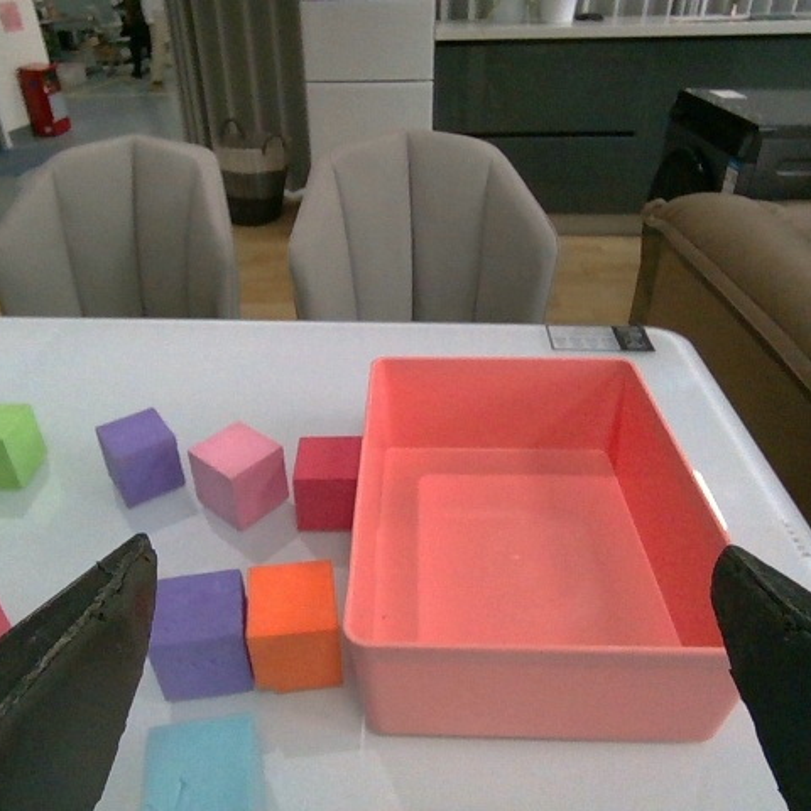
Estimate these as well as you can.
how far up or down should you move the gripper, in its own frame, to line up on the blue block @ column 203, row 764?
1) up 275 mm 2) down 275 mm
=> 2) down 275 mm
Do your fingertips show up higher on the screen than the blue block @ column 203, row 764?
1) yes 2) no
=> 1) yes
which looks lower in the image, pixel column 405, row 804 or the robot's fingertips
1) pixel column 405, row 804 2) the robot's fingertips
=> 1) pixel column 405, row 804
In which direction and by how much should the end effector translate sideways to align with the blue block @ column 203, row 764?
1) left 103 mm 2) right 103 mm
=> 1) left 103 mm
